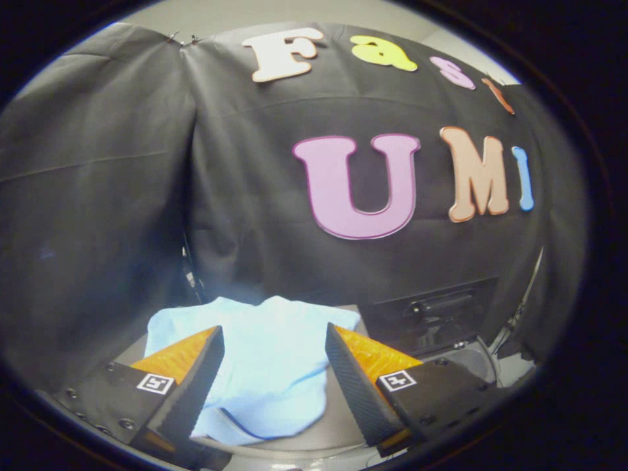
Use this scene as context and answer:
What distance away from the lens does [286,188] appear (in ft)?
1.69

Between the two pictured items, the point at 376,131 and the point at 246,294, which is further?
the point at 246,294

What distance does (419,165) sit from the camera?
0.47m

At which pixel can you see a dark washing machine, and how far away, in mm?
(434,314), 369 mm

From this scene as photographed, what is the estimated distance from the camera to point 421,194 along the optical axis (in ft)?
1.62

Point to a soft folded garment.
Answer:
(260, 367)

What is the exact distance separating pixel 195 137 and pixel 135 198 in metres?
0.25

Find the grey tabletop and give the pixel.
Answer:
[336, 425]

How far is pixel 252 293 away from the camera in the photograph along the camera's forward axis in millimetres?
546

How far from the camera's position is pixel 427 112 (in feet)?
1.42

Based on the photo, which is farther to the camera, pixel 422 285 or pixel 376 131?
pixel 422 285

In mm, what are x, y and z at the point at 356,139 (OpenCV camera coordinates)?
(112, -264, 466)

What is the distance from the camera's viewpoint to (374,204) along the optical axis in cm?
51.3

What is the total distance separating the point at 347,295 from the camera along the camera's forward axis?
0.59 meters

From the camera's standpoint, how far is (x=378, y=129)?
1.485ft

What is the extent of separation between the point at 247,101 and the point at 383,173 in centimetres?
41.3

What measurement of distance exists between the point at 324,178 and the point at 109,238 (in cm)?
48.3

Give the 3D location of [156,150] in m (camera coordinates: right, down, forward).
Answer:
(-0.319, -0.215, 0.325)

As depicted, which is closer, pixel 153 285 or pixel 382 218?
pixel 153 285

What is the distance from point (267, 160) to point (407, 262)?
0.48m
